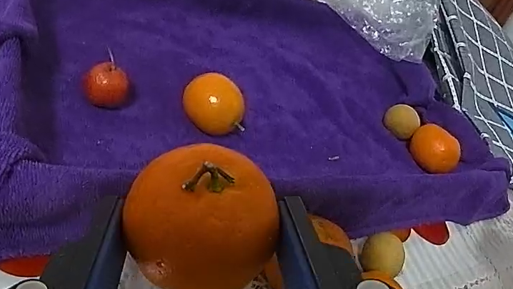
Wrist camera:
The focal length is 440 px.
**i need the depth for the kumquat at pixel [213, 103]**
0.227 m

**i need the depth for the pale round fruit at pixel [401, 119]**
0.302 m

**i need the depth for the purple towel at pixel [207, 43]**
0.316 m

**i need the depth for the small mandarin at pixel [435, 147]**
0.275 m

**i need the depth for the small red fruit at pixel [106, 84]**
0.217 m

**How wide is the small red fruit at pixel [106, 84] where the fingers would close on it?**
0.024 m

